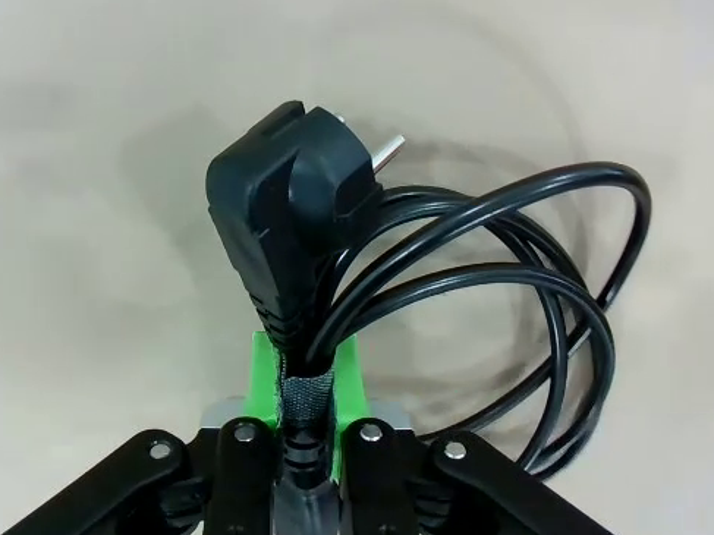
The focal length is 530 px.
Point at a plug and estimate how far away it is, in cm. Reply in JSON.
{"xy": [292, 189], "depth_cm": 10.1}
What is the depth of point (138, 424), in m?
0.203
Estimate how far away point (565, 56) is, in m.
0.144
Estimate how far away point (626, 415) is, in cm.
18.0
